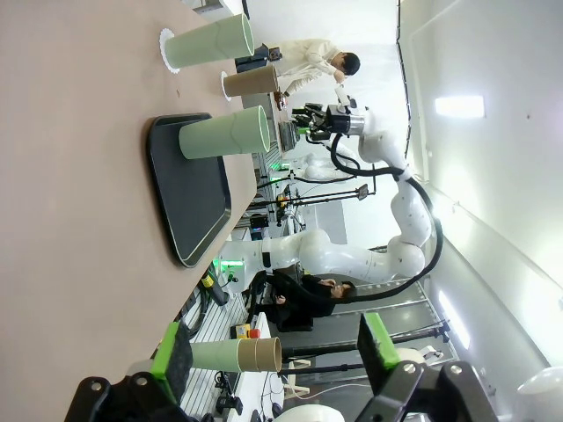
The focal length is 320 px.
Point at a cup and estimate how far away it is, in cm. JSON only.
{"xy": [241, 132], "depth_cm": 53.5}
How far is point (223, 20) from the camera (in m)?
0.496
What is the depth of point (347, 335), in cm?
360.1
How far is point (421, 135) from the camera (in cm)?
380.4
